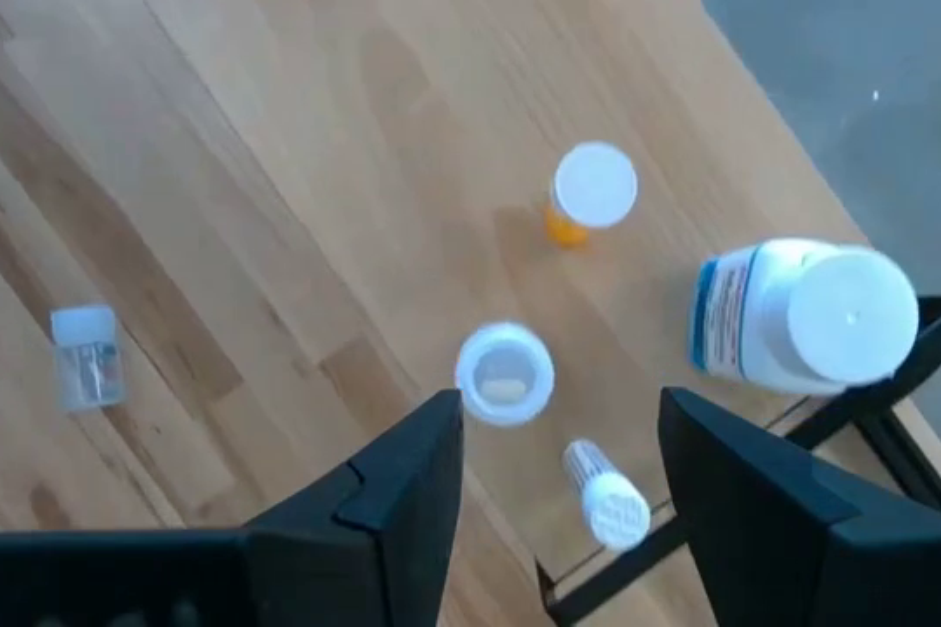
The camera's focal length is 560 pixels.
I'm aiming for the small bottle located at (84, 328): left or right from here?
Left.
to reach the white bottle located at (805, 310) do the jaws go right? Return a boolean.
True
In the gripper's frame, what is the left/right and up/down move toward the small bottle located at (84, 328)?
28.2 centimeters to the left and 7.5 centimeters down.
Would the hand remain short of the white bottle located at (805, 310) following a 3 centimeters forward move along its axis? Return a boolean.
True
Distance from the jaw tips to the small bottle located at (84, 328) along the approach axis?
22.7 centimeters.
